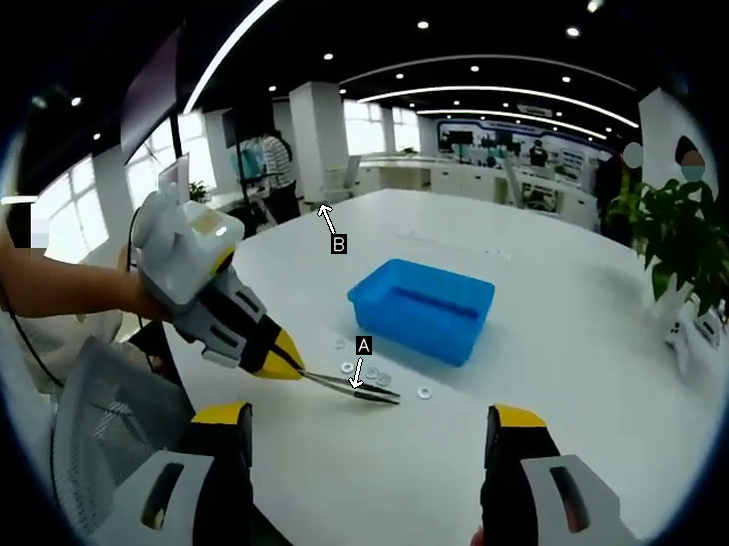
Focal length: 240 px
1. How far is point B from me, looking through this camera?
The range from the camera to point B is 239.4 cm.
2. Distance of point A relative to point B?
The segment joining point B and point A has a length of 241.5 cm.
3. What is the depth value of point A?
From the lens, point A is about 23.8 cm away.
